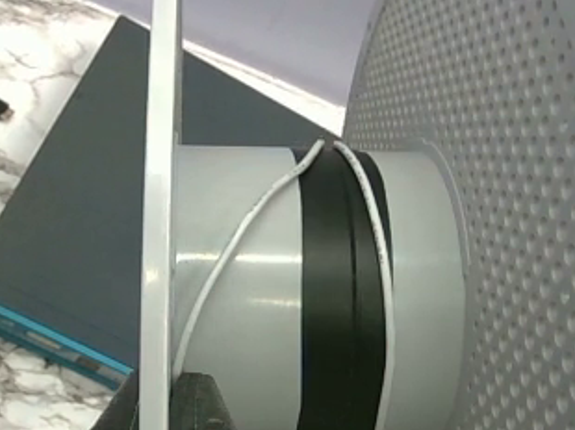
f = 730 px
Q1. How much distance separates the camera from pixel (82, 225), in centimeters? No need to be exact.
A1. 50cm

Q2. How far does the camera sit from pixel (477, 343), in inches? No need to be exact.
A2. 6in

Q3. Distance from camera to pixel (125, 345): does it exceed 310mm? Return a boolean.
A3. true

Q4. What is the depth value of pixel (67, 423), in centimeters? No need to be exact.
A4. 47cm

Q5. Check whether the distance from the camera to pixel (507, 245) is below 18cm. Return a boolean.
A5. true

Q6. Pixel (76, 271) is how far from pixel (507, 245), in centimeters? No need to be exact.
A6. 40cm

